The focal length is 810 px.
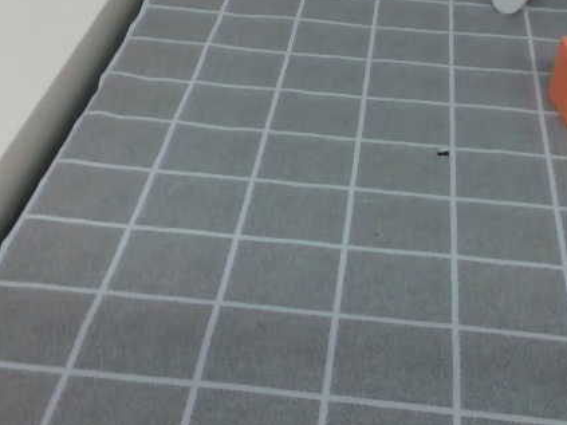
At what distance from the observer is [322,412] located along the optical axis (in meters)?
0.305

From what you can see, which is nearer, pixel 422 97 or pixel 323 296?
pixel 323 296

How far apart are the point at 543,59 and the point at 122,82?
0.251 meters

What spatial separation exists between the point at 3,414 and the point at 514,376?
0.193 meters

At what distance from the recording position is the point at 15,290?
0.355m

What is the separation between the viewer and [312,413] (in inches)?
12.03

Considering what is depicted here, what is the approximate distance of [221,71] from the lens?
1.572 feet

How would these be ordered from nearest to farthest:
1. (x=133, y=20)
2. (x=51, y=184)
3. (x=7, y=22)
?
(x=51, y=184) → (x=7, y=22) → (x=133, y=20)

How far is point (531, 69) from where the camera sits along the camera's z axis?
0.475m

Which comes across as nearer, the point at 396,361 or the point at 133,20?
the point at 396,361

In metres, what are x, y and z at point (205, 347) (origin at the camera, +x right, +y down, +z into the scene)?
(-0.031, 0.054, 0.329)

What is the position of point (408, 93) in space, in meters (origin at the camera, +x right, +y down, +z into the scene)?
(0.072, -0.069, 0.460)

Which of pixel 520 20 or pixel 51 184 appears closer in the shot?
pixel 51 184

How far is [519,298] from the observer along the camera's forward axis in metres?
0.343

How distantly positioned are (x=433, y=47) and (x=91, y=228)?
240 mm

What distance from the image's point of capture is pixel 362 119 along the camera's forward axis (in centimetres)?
44.1

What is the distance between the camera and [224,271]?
360mm

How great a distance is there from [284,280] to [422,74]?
183mm

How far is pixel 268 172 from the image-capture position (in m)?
0.409

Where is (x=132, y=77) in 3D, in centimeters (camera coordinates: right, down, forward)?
(-8.8, -7.9, 47.5)

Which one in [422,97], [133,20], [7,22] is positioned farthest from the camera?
[133,20]

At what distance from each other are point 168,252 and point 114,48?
0.196m

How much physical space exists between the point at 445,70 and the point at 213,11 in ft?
0.525
